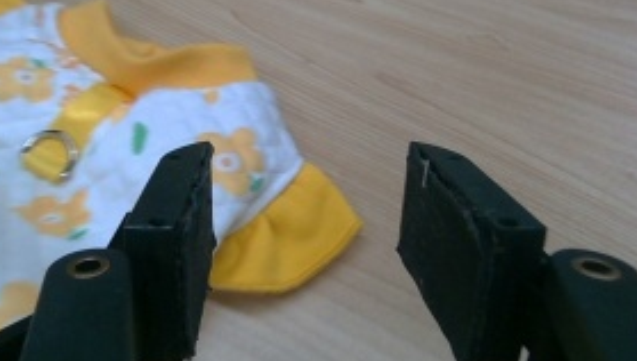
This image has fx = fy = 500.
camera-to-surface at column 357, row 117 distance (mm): 232
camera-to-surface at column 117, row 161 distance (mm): 181
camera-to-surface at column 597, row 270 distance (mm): 72
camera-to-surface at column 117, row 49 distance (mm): 214
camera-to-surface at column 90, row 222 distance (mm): 173
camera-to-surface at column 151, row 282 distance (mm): 72
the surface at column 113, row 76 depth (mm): 211
